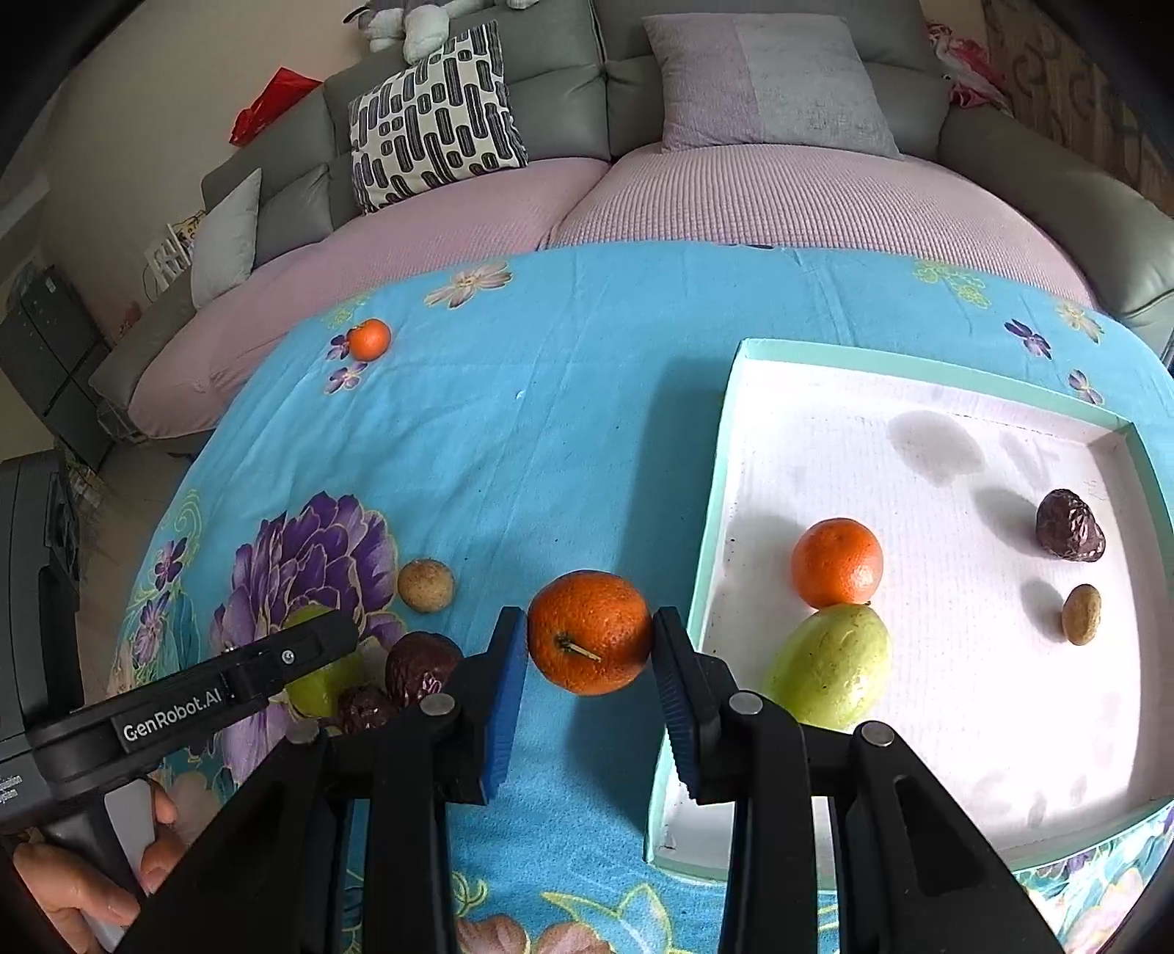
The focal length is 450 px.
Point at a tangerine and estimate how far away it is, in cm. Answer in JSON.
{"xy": [368, 339], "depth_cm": 34.0}
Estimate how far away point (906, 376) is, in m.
0.19
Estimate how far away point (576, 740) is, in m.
0.16
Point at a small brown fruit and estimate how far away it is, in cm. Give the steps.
Location: (425, 581)
Opposite edges: (426, 558), (426, 613)
Apparent span = 613 − 558 = 55 px
Actual span ≈ 2.5 cm
Depth = focal length × actual span ÷ apparent span = 450 × 2.5 ÷ 55 = 20.5 cm
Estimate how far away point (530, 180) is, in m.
0.62
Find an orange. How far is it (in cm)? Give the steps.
Location: (588, 621)
Opposite edges: (589, 570), (589, 695)
Apparent span = 695 − 570 = 125 px
Actual span ≈ 3.4 cm
Depth = focal length × actual span ÷ apparent span = 450 × 3.4 ÷ 125 = 12.2 cm
